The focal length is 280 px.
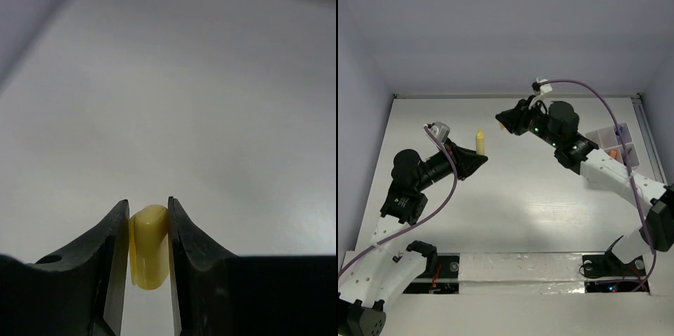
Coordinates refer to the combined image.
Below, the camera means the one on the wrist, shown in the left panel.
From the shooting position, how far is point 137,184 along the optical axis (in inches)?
15.85

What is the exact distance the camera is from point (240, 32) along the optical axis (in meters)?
0.434

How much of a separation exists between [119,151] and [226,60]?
0.215 meters

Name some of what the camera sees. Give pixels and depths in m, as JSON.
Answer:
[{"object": "small yellow cap", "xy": [148, 245], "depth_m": 0.140}]

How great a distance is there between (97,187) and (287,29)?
36.8 centimetres

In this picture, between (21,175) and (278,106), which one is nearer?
(278,106)

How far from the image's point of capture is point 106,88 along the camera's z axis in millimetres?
483

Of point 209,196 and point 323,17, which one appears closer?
point 209,196

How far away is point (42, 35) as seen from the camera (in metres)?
0.558

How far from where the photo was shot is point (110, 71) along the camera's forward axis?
493 mm

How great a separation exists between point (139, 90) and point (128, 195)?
177mm

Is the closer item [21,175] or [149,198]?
[149,198]

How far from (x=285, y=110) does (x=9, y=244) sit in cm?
46.5

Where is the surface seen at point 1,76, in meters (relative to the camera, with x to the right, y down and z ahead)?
(-0.332, -0.183, 0.538)

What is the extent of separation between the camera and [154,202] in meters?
0.385

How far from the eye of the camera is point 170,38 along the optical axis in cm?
47.5

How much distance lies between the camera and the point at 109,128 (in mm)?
452

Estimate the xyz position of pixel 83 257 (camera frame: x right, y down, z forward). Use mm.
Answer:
(-23, 24, 74)
